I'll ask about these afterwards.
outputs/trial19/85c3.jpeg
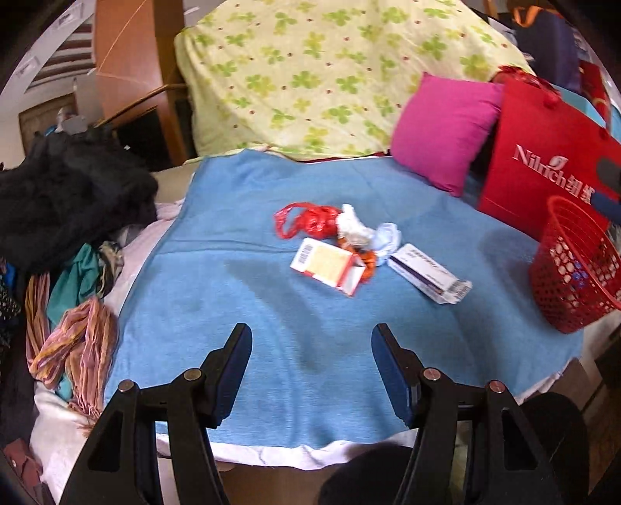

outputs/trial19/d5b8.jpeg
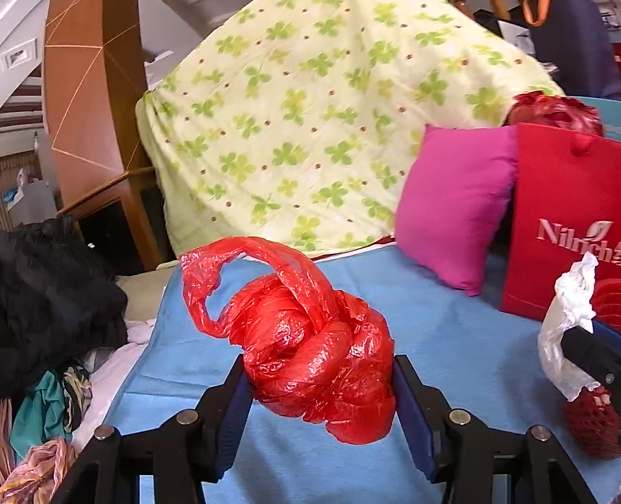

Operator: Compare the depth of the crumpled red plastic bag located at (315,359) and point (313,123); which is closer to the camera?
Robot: The crumpled red plastic bag located at (315,359)
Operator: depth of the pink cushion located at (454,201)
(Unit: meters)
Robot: 0.541 m
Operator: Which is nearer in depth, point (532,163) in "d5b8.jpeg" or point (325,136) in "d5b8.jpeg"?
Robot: Point (532,163) in "d5b8.jpeg"
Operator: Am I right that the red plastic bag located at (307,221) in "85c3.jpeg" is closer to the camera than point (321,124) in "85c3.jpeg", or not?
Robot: Yes
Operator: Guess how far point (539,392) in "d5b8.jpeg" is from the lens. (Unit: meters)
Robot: 0.274 m
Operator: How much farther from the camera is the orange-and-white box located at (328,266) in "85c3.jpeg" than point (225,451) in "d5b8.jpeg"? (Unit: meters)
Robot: 0.206 m
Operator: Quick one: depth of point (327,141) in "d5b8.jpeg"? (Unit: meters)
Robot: 1.065 m
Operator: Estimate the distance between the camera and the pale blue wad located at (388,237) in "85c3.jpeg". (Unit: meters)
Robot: 0.298 m
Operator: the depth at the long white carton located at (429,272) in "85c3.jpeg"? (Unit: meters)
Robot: 0.284 m
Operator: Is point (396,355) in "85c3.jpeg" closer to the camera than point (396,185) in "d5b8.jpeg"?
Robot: Yes
